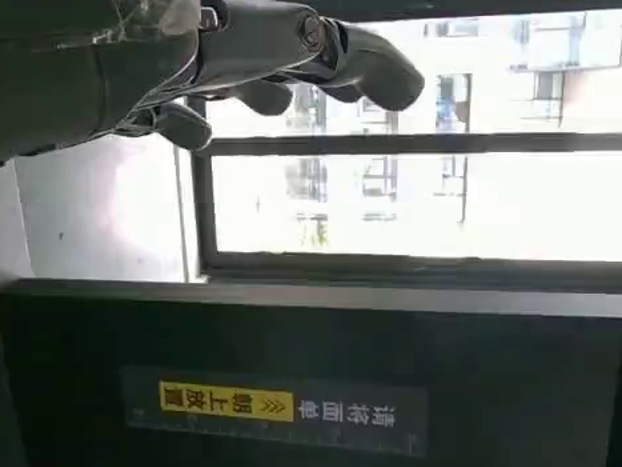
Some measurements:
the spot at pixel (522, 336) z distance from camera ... 31 cm.
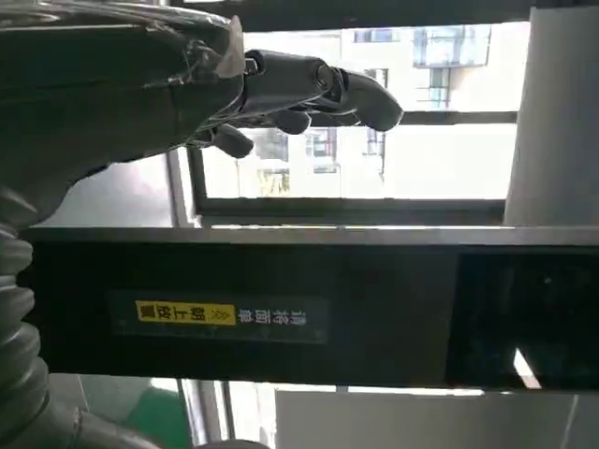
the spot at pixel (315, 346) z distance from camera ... 34 cm.
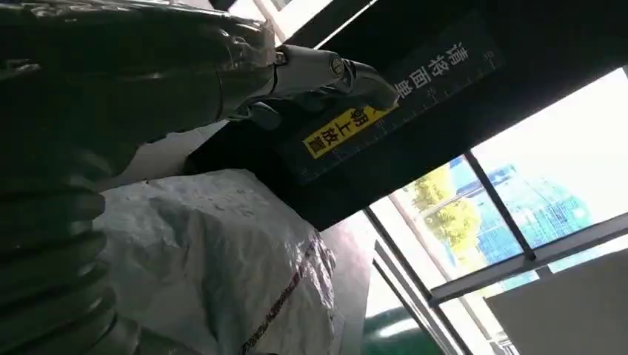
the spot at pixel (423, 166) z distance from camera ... 26 cm.
